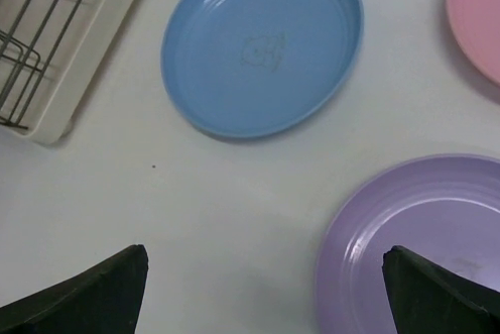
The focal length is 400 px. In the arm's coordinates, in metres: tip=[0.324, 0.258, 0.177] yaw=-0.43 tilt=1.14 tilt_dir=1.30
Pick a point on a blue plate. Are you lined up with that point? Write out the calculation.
Blue plate: at (265, 32)
Going straight down, the gripper lands at: (340, 278)
Error right in the image: about -0.060 m
Error up in the image: about 0.240 m
Image right, in the arm's axes = (cos(yaw), sin(yaw)) = (cos(-0.43), sin(-0.43)) = (0.909, -0.417)
Image up, in the arm's axes = (-sin(yaw), cos(yaw)) = (0.417, 0.909)
Move = error right * image right + error up * image up = -0.060 * (0.909, -0.417) + 0.240 * (0.417, 0.909) = (0.046, 0.243) m
Goal = tip + move = (0.324, 0.258) + (0.046, 0.243) = (0.370, 0.501) m
Length of the move = sqrt(0.046^2 + 0.243^2) = 0.247 m
Lined up (within 0.02 m)? 0.247 >= 0.02, so no
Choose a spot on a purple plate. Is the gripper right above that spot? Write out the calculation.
Purple plate: at (480, 216)
Going straight down, the gripper lands at: (340, 278)
Error right in the image: about 0.108 m
Error up in the image: about 0.044 m
Image right, in the arm's axes = (cos(yaw), sin(yaw)) = (cos(-0.43), sin(-0.43)) = (0.909, -0.417)
Image up, in the arm's axes = (-sin(yaw), cos(yaw)) = (0.417, 0.909)
Move = error right * image right + error up * image up = 0.108 * (0.909, -0.417) + 0.044 * (0.417, 0.909) = (0.117, -0.005) m
Goal = tip + move = (0.324, 0.258) + (0.117, -0.005) = (0.441, 0.253) m
Length of the move = sqrt(0.117^2 + (-0.005)^2) = 0.117 m
Lined up (within 0.02 m)? 0.117 >= 0.02, so no
